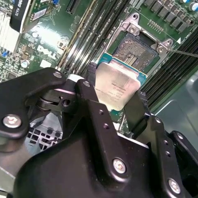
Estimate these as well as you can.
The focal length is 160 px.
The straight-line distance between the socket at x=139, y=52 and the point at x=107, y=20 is 5.6 cm.
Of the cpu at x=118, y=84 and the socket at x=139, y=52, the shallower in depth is the cpu.
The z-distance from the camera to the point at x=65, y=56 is 21.9 cm.
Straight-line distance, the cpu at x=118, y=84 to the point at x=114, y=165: 9.4 cm.
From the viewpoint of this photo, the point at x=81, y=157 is 6.6 cm away.
